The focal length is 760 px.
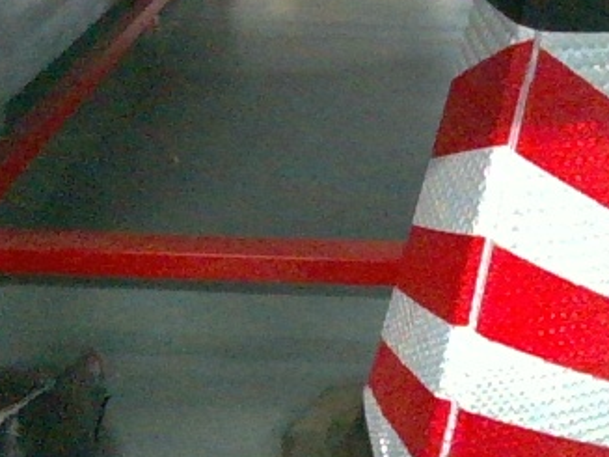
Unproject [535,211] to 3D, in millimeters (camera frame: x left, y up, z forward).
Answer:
(-147, 11, 470)

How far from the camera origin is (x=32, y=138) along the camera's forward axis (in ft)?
3.811

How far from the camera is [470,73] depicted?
499 millimetres

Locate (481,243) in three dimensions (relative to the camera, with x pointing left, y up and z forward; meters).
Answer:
(-0.115, -0.010, 0.486)

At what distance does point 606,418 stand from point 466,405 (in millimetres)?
116

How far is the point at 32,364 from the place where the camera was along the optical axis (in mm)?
934

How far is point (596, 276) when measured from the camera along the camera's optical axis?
0.499 meters

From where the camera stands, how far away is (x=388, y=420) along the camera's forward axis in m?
0.647

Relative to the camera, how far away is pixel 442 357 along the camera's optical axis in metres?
0.535

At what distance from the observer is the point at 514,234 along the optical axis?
0.475 m

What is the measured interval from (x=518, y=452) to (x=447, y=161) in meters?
0.225

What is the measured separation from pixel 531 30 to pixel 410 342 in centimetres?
27.4

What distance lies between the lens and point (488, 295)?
49.4cm

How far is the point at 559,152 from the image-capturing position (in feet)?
1.494

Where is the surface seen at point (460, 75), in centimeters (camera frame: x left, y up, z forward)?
(-10.8, 10.6, 51.4)
